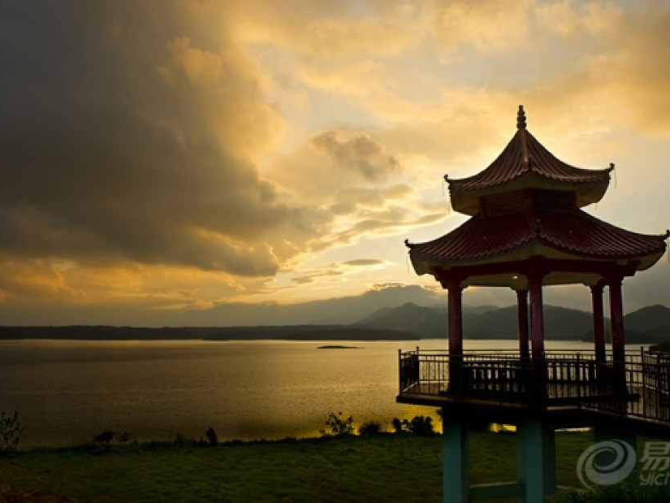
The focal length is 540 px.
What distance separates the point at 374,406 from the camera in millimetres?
58515

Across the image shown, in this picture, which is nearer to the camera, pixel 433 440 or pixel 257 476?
pixel 257 476

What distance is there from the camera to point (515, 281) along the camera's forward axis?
1584 centimetres

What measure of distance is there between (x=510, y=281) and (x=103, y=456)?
18.6m

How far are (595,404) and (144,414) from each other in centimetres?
5165

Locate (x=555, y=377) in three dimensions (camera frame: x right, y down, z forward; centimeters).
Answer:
(480, 273, 1156)

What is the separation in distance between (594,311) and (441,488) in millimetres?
9597

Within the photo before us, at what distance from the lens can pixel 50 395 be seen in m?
72.6

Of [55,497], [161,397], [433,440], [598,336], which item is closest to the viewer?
[598,336]

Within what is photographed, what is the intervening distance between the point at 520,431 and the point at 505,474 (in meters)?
11.4

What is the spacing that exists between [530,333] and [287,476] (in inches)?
497

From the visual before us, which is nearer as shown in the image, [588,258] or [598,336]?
[588,258]

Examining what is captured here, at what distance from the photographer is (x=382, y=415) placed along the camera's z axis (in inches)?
2012

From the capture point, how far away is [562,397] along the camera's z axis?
1106 centimetres

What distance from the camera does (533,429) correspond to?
1115cm

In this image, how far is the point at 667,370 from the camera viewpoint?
11362mm

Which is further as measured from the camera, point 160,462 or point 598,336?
point 160,462

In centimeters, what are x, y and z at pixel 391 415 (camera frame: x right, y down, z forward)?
(546, 1569, 5127)

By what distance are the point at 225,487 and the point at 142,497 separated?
2822 mm

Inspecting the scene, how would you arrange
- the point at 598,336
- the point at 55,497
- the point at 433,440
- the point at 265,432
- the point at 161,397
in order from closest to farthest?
the point at 598,336, the point at 55,497, the point at 433,440, the point at 265,432, the point at 161,397

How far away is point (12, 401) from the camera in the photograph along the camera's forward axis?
66.6m

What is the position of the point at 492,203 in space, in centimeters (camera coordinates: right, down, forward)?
(409, -124, 1385)

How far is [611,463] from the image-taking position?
11.8 metres
